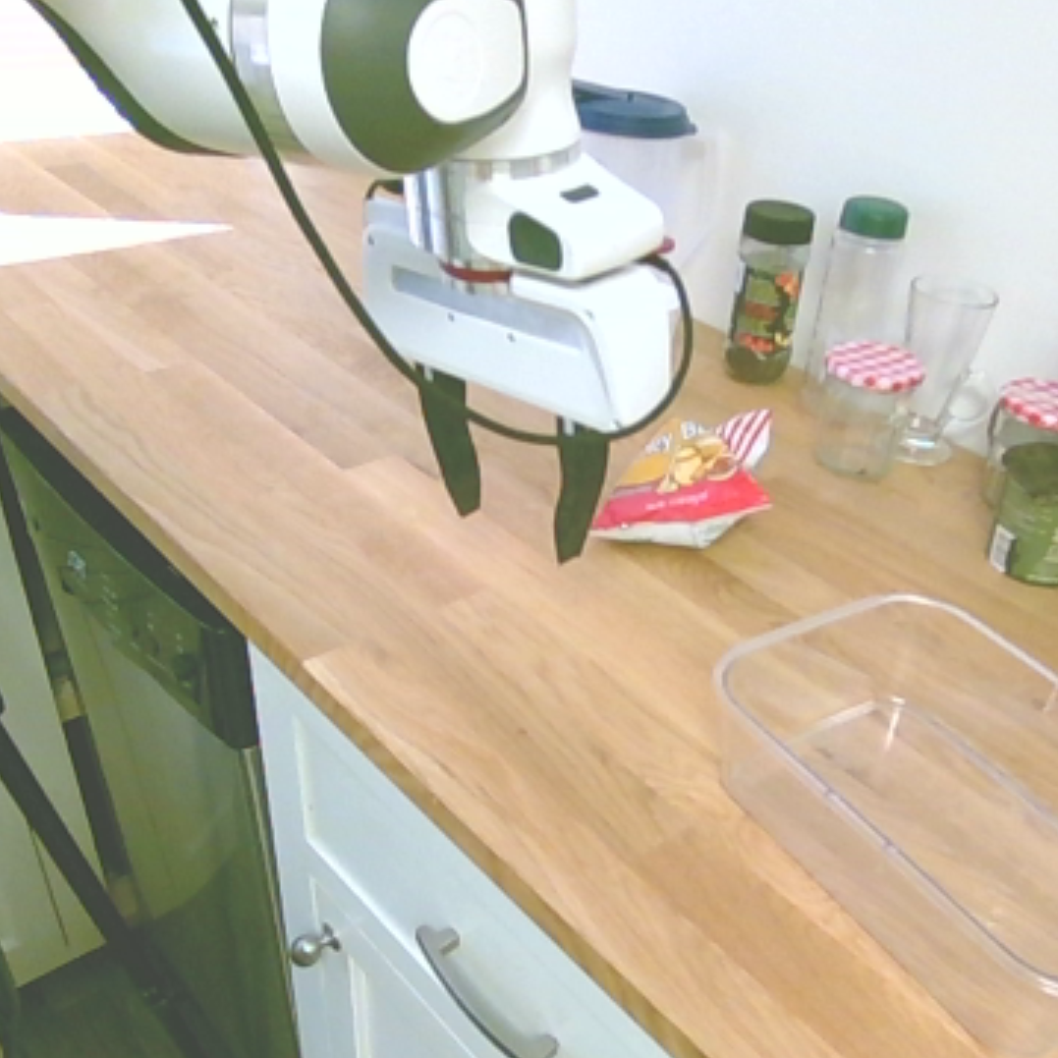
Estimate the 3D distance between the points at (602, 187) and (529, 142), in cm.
4.4
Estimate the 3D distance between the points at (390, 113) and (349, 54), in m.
0.024
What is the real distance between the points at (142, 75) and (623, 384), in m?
0.238
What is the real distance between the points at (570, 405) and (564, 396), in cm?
0.5
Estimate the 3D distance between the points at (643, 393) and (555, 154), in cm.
11.7
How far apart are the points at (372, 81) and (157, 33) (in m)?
0.102
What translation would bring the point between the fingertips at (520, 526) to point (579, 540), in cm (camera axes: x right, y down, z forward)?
3.7, 1.3, -3.2
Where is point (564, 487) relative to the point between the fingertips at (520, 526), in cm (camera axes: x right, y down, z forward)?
3.0, -1.4, -6.0
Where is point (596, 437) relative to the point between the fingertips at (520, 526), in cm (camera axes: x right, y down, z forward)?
4.9, -3.8, -7.6
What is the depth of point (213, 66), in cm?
44.6
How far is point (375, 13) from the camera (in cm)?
41.2
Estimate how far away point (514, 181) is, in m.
0.529
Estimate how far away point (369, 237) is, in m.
0.623
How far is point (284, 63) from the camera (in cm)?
42.9
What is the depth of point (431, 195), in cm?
54.0
